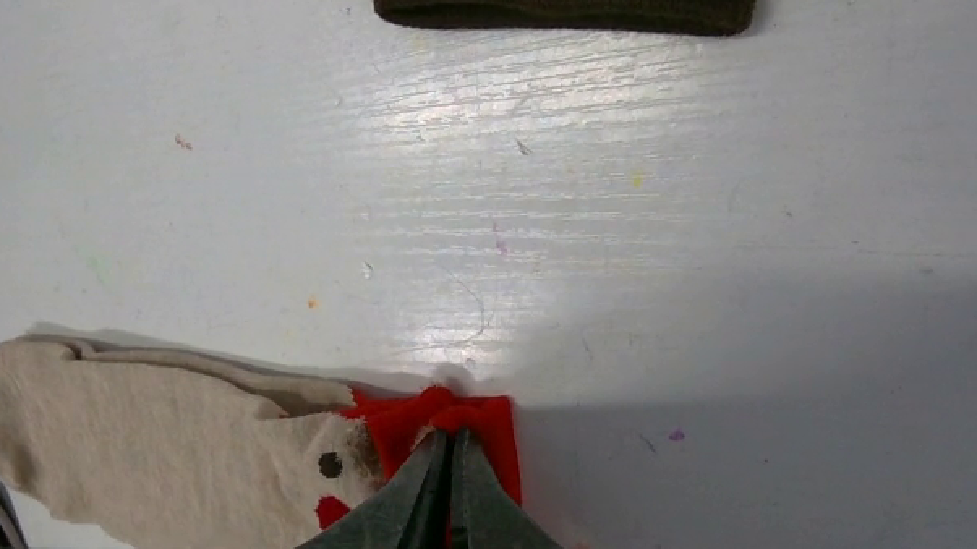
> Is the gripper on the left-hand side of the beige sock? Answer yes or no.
no
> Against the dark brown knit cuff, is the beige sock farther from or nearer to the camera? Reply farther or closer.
farther
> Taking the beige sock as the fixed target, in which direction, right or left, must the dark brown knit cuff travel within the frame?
left
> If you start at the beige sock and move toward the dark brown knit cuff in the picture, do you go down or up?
up
